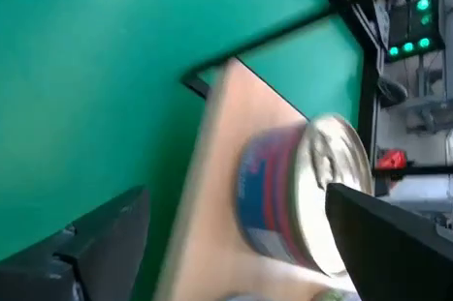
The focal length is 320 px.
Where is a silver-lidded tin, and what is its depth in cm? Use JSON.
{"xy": [303, 156], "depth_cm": 15.4}
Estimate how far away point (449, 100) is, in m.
2.489
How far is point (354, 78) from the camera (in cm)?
41.4
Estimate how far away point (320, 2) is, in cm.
37.6
